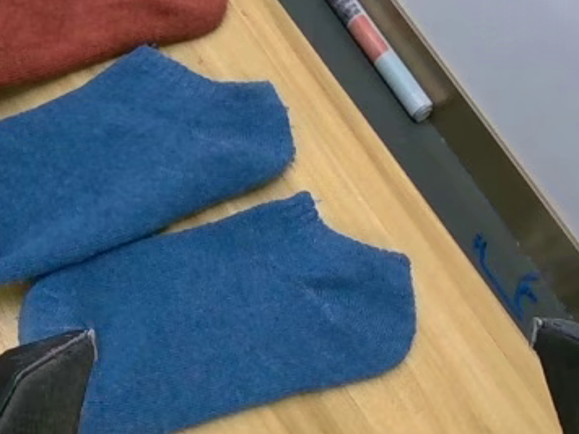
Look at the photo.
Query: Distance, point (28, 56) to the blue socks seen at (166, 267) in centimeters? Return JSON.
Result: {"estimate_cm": 12.4}
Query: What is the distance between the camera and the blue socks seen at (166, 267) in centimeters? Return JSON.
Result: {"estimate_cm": 27.1}
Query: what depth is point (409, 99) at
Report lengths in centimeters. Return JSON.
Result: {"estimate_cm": 120.9}
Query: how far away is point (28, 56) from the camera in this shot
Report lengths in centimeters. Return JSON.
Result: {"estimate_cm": 30.1}
